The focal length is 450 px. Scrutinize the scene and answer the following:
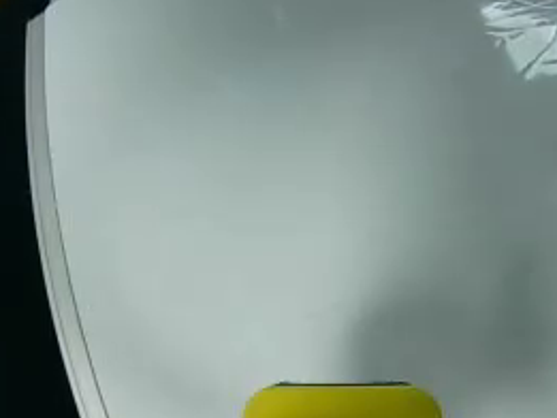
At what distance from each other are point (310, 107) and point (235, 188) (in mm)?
58

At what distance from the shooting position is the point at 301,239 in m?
0.215

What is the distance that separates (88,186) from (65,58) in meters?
0.113

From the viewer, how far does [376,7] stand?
0.831ft

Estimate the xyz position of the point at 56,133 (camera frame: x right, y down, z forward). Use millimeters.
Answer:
(-143, -56, 265)

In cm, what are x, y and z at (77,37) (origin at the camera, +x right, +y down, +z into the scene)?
(-14.7, -13.2, 29.0)

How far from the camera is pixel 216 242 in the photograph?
22.2 centimetres

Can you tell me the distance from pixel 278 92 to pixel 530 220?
14.8cm

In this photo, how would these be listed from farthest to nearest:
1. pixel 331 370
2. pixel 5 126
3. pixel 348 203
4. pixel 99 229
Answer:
1. pixel 5 126
2. pixel 99 229
3. pixel 348 203
4. pixel 331 370

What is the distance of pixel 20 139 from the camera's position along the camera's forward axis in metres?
0.272

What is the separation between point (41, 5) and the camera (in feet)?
1.038

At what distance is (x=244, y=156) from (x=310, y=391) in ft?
0.518

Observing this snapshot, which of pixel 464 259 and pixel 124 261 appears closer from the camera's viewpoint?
pixel 464 259

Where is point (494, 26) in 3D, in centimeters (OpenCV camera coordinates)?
(12.4, -11.9, 23.9)

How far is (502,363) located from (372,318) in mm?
66

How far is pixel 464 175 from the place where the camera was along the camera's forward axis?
21.2 centimetres

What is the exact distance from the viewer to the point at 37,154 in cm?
26.3

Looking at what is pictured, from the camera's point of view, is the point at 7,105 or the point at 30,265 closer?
the point at 30,265

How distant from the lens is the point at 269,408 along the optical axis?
9.3 cm

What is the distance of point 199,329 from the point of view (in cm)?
21.0

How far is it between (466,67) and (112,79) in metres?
0.211

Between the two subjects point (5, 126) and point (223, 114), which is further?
point (5, 126)

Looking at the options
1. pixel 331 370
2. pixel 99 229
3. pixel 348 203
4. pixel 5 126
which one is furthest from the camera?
pixel 5 126
